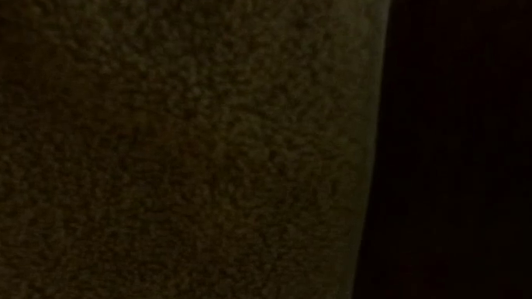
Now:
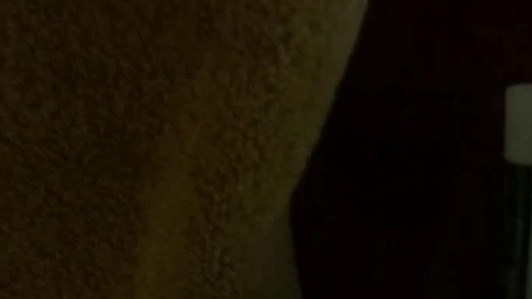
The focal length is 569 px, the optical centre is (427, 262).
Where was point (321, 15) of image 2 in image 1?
[274, 131]
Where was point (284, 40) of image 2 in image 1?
[240, 153]
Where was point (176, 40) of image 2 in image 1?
[138, 155]
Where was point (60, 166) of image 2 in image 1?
[33, 263]
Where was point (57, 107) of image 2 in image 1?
[28, 213]
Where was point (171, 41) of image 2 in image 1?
[133, 155]
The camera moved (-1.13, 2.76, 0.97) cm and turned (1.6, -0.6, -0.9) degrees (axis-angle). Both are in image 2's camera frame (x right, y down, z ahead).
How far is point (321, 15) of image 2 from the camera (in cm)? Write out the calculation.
In image 1: (274, 131)
Lens distortion: small
Corrected for the turn = (274, 131) rotated by (-1.6, 0.6, 0.9) degrees = (283, 146)
Parallax in y = 146 - 15 = 131 px
Pixels from centre = 146 - 262 = -116 px
Depth = (focal length * move down - pixels from centre * move ahead) / parallax = (569 * 2.76 - (-116) * 0.97) / 131 = (1570.44 - (-112.52)) / 131 = 1682.96 / 131 = 12.8 cm
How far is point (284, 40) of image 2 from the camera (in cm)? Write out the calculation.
In image 1: (240, 153)
Lens distortion: small
Corrected for the turn = (240, 153) rotated by (-1.6, 0.6, 0.9) degrees = (249, 167)
Parallax in y = 167 - 40 = 127 px
Pixels from centre = 167 - 262 = -95 px
Depth = (focal length * move down - pixels from centre * move ahead) / parallax = (569 * 2.76 - (-95) * 0.97) / 127 = (1570.44 - (-92.15)) / 127 = 1662.59 / 127 = 13.1 cm
